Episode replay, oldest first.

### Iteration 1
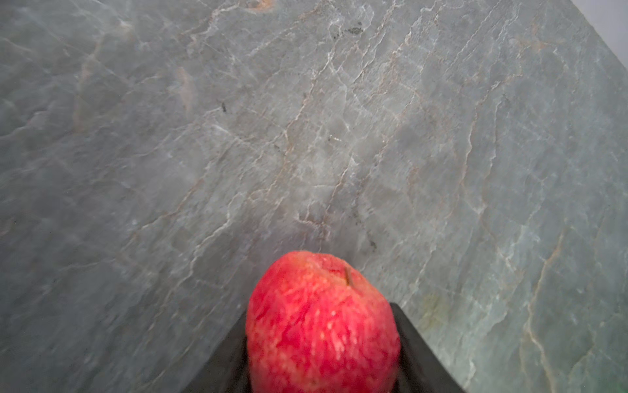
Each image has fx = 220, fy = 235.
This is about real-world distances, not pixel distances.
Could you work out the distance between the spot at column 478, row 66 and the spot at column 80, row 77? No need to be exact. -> 27 cm.

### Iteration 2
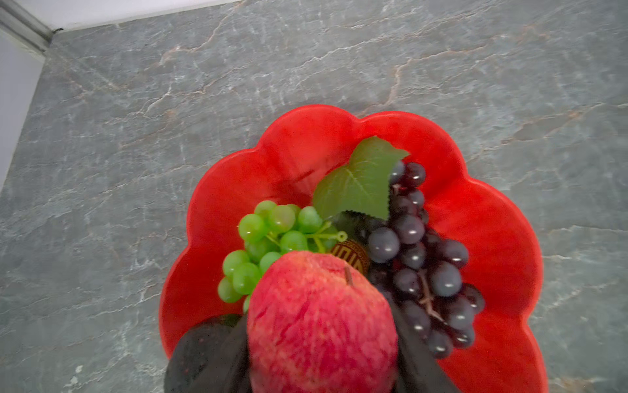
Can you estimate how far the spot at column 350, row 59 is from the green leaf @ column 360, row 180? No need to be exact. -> 17 cm.
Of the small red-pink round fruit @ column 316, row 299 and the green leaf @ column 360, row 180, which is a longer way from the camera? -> The green leaf.
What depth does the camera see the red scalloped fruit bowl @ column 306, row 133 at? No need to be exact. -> 19 cm.
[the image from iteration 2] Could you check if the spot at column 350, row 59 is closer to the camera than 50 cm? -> Yes.
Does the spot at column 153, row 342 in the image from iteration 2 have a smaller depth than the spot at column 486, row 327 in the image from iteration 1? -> No.
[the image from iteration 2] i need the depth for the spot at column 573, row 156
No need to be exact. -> 20 cm.
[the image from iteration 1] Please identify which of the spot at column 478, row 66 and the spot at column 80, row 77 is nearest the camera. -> The spot at column 80, row 77.
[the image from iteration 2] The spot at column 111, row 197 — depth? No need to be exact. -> 25 cm.
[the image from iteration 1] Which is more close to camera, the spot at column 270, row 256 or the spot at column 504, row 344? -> The spot at column 270, row 256.
